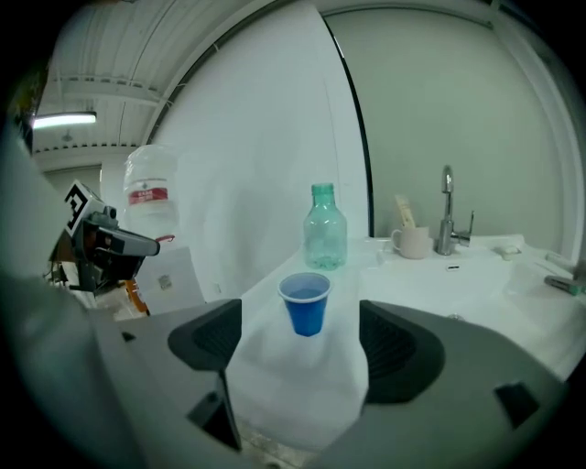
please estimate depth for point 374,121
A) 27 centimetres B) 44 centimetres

B

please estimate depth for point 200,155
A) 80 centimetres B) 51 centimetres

A

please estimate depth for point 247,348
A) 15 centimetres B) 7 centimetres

A

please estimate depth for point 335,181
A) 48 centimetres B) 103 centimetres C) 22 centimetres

A

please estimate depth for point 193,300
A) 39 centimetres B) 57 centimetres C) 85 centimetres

B

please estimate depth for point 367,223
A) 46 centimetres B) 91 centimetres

A

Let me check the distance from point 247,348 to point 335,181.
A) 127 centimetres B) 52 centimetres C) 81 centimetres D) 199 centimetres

B

